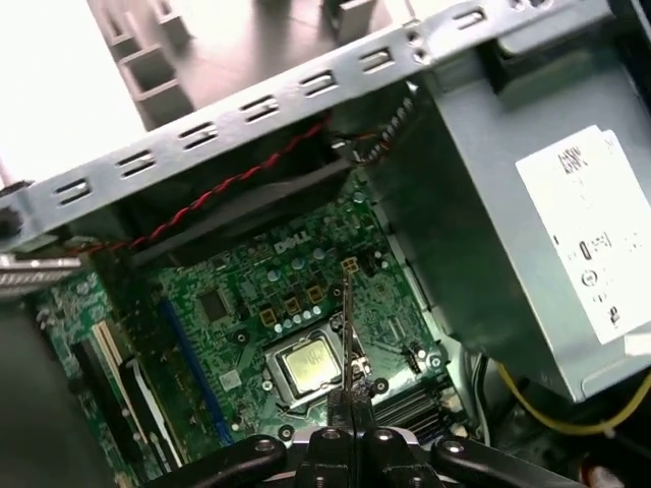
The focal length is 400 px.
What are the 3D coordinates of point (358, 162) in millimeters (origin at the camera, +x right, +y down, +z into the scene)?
(24, -60, 278)

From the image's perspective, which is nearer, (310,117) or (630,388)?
(310,117)

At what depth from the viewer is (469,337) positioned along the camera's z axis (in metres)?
0.24

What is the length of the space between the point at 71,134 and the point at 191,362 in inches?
7.50

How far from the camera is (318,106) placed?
5.37 inches

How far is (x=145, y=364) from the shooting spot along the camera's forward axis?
0.22m

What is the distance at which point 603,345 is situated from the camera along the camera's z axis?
0.15 meters

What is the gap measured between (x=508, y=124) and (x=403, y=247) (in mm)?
152

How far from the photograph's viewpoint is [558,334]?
15.4 cm

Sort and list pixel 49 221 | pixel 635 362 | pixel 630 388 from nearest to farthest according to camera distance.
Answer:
1. pixel 49 221
2. pixel 635 362
3. pixel 630 388

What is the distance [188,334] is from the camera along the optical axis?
0.28 m

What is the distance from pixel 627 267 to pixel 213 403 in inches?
9.84

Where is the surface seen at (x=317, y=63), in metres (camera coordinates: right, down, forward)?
(-0.002, -0.063, 0.135)

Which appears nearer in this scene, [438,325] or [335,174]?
[335,174]

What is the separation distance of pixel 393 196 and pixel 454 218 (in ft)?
0.27

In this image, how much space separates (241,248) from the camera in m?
0.29

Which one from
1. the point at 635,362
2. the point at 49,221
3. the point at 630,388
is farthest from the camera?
the point at 630,388

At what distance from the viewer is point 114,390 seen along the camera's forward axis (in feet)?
0.89

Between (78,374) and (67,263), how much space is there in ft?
0.28

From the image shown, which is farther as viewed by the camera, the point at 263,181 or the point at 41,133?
the point at 41,133

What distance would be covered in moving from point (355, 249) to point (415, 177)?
3.77 inches

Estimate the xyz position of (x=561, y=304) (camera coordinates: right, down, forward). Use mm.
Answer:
(92, 21, 154)

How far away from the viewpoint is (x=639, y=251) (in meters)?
0.16
